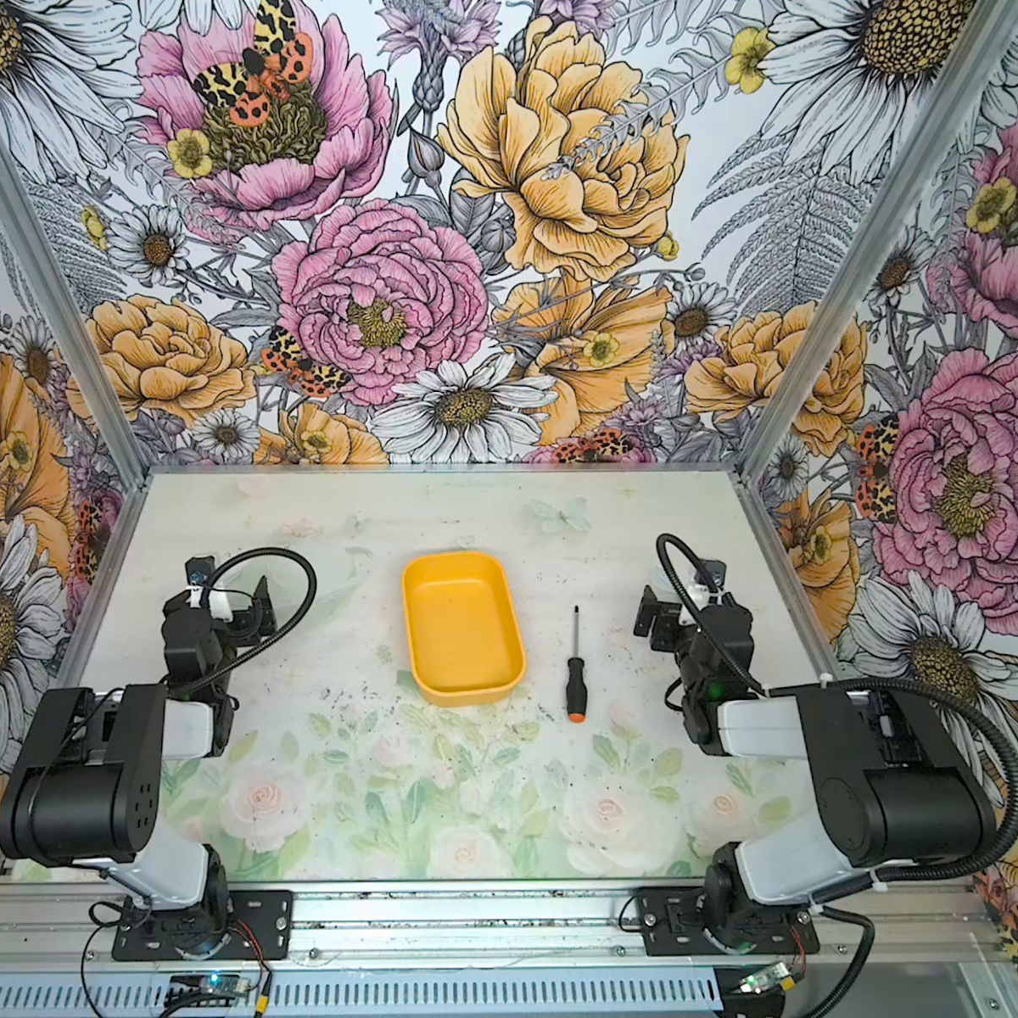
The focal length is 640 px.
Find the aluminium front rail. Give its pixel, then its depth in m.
(935, 920), 0.772 m
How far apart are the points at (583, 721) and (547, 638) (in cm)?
14.2
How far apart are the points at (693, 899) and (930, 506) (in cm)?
59.0
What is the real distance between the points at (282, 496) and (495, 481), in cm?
40.4
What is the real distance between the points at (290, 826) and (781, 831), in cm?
56.5
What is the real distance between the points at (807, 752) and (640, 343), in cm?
72.2
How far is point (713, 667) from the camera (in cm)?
73.9
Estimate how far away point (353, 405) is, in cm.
117.1
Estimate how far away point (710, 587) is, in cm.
79.1
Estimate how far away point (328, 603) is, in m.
1.053
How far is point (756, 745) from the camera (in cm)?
63.9
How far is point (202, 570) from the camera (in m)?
0.796
